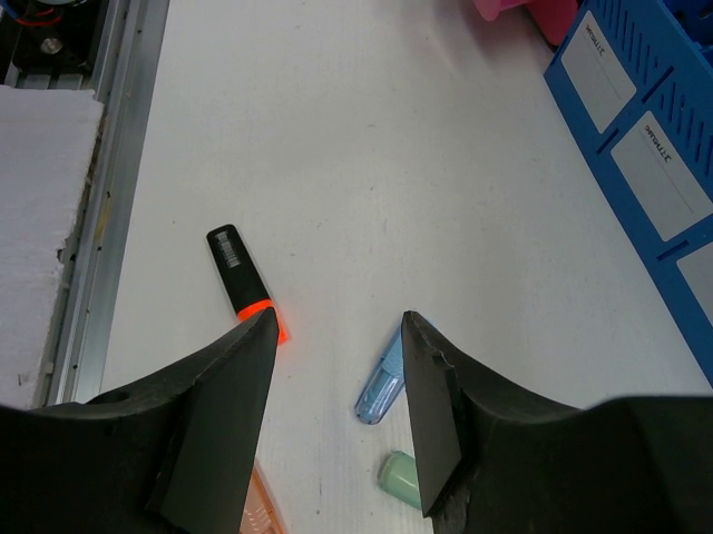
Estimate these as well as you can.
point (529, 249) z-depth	35.8 cm
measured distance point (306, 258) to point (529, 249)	18.2 cm
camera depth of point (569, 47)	38.0 cm
